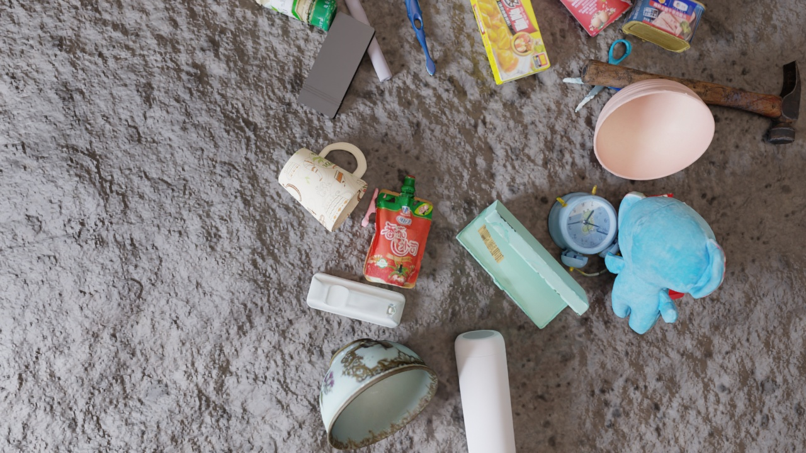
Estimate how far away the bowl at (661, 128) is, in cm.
78.9
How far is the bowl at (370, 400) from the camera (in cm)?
75.9
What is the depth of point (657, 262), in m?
0.669
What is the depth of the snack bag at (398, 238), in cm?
79.9
